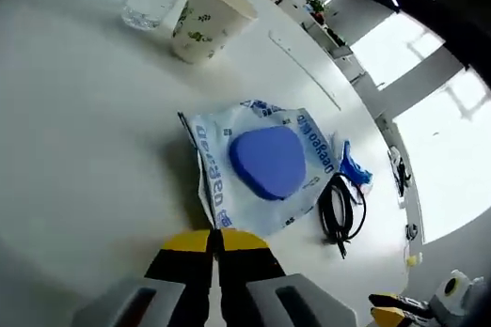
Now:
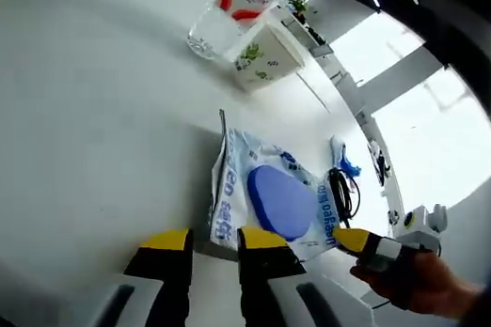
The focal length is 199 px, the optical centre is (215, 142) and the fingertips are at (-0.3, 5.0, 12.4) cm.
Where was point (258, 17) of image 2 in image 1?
out of view
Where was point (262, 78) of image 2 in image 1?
[198, 40]
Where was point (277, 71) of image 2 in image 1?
[213, 28]
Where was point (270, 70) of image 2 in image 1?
[204, 28]
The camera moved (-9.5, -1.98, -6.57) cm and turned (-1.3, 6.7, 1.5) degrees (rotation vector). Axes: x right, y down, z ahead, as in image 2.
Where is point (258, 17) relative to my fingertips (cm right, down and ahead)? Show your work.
In image 1: out of view, so can't triangulate
Depth ≈ 17.7 cm
Right of the camera ≈ 4.5 cm
Down from the camera ≈ -13.2 cm
Offset = (right, down, depth) - fingertips = (4.5, -13.2, 17.7) - (-0.3, 5.0, 12.4) = (4.8, -18.2, 5.3) cm
If I closed now, would that point be between the fingertips? no
